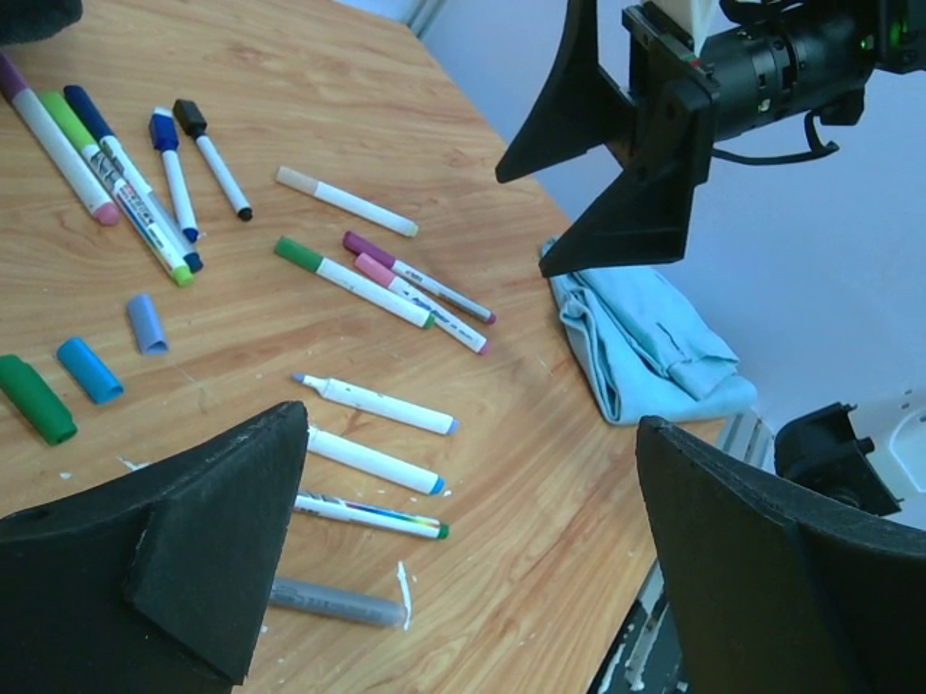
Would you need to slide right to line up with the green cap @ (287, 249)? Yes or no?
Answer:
no
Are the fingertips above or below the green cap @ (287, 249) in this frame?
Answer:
below
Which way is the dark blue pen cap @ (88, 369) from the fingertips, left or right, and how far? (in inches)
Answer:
left 6.7 inches
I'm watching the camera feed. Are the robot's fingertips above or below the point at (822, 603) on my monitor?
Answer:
above
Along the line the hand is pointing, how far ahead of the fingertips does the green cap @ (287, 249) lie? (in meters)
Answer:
about 0.208 meters
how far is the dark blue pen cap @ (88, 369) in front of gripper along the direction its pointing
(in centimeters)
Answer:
about 6.7 centimeters
